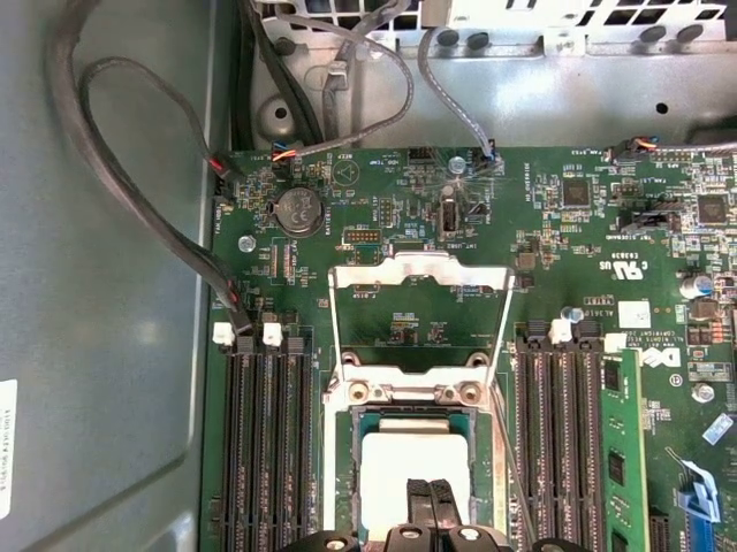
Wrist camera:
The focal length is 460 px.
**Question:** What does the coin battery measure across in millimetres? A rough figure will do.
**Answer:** 22

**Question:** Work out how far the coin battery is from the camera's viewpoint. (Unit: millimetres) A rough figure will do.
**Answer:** 201

